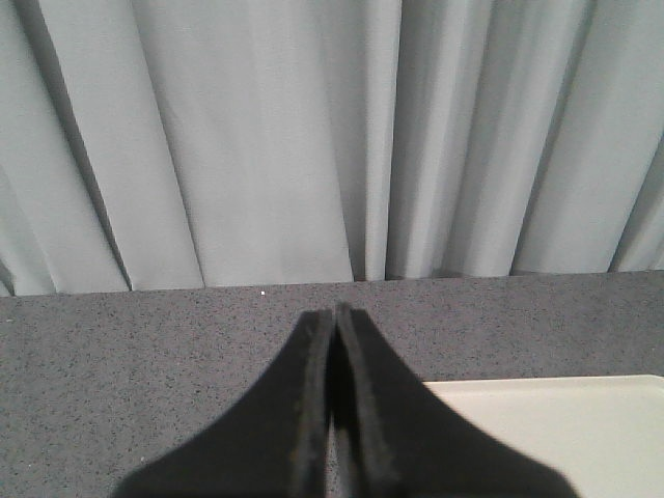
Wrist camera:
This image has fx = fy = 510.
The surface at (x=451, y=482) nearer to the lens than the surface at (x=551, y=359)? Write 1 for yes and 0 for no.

1

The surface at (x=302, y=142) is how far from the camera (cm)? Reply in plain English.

Along the camera's viewing axis, the surface at (x=302, y=142) is 55.2 cm out.

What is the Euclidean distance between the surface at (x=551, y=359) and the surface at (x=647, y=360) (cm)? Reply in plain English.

The vector from the surface at (x=551, y=359) to the surface at (x=647, y=360) has a length of 10.7 cm.

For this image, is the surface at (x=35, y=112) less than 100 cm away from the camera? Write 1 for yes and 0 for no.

1

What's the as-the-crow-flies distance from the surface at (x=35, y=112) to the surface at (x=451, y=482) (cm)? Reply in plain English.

In the real scene, the surface at (x=35, y=112) and the surface at (x=451, y=482) are separated by 54.8 cm, point to point.

